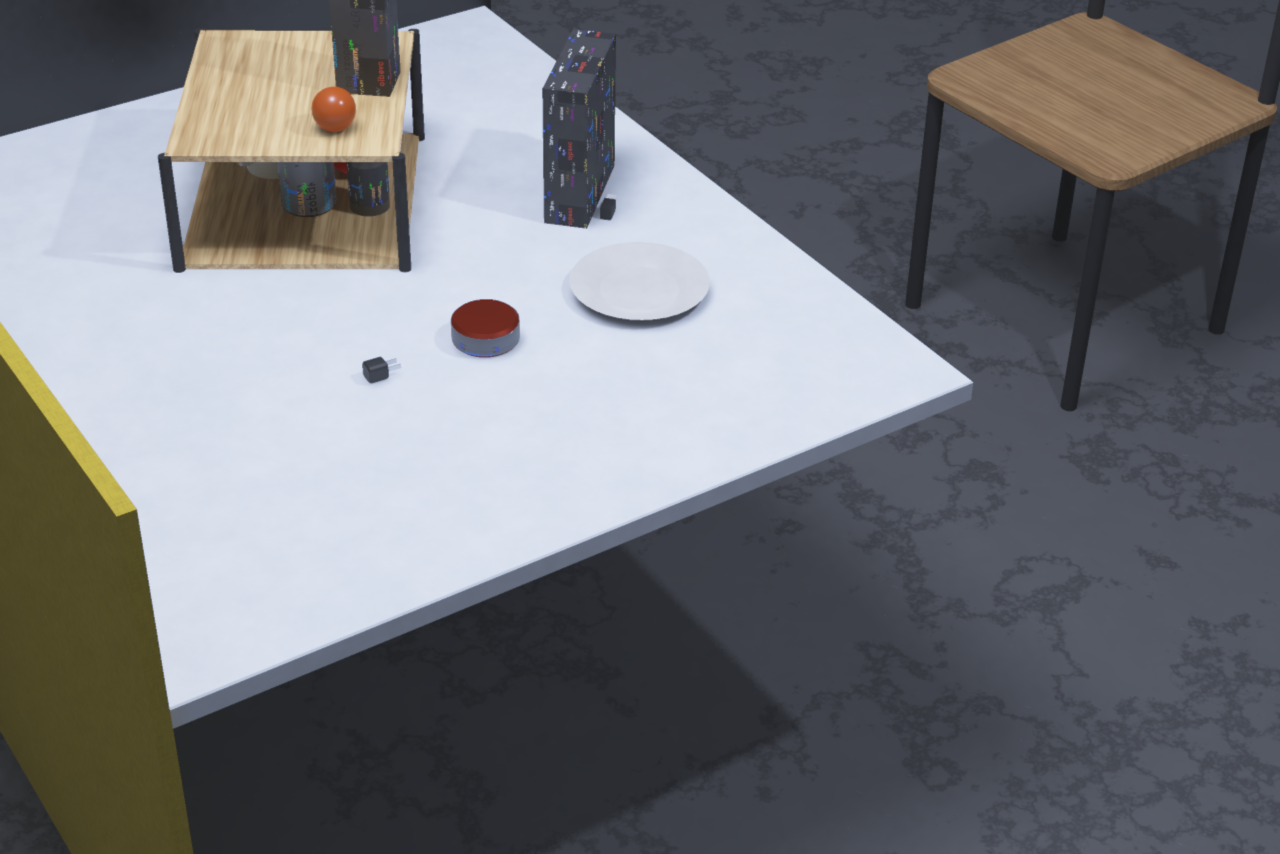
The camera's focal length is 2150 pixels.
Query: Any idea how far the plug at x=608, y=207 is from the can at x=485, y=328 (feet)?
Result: 1 ft
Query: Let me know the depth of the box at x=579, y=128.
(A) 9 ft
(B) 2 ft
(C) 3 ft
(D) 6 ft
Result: A
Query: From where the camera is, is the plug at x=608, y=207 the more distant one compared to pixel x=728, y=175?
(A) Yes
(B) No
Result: B
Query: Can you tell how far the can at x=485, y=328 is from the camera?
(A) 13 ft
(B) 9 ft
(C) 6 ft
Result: B
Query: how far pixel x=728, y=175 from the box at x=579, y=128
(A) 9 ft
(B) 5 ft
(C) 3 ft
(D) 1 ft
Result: B
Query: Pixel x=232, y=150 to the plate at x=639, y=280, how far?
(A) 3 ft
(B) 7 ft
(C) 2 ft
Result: C
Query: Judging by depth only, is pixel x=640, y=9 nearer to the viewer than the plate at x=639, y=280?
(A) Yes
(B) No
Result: B
